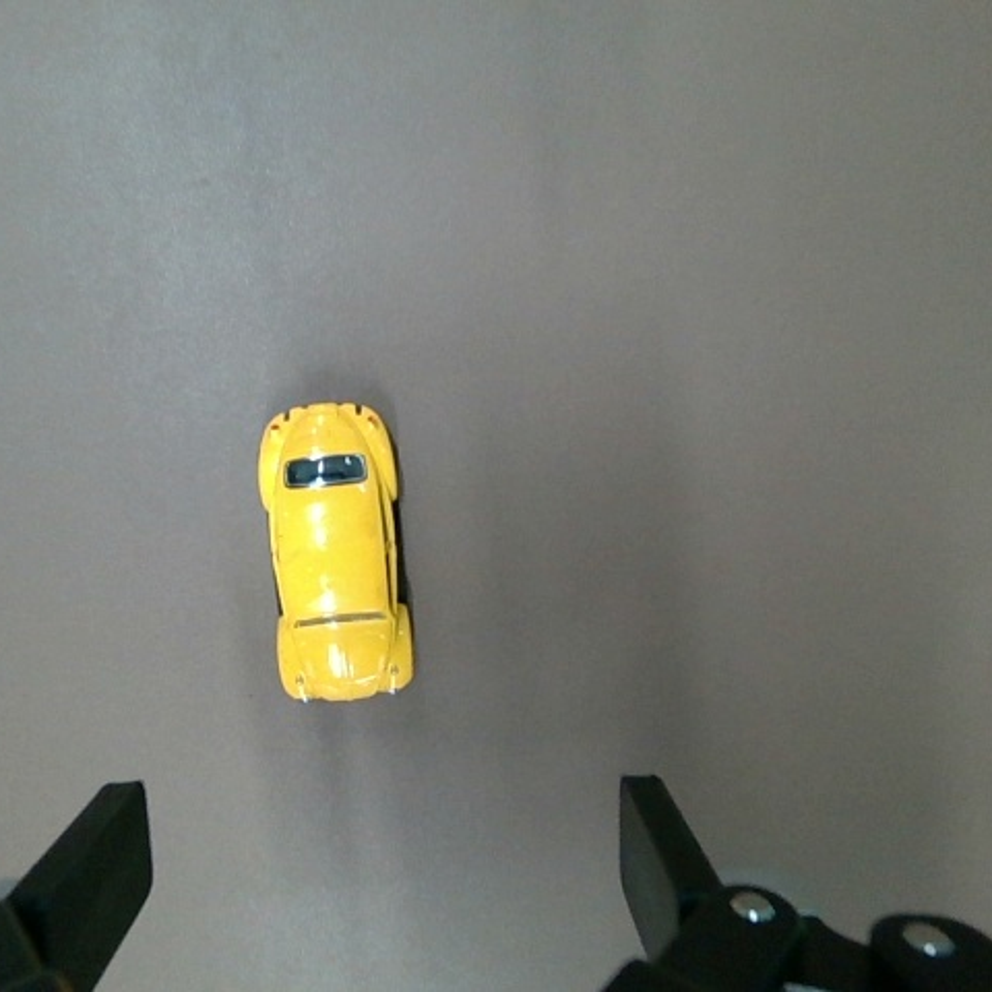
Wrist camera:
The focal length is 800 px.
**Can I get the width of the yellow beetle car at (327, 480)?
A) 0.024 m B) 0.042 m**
B)

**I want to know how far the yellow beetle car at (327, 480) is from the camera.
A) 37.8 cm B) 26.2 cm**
B)

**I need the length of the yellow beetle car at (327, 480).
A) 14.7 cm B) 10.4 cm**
B)

